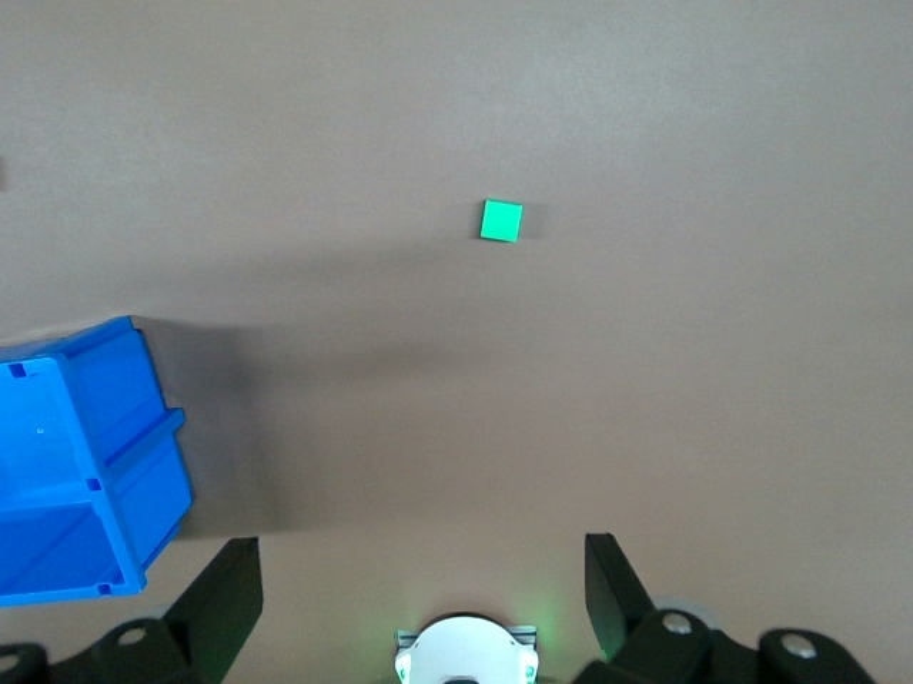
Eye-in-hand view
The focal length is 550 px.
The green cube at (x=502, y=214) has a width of 3.5 centimetres.
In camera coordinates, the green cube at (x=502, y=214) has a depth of 52.8 centimetres.
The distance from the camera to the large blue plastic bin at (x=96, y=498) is 50.3 centimetres.
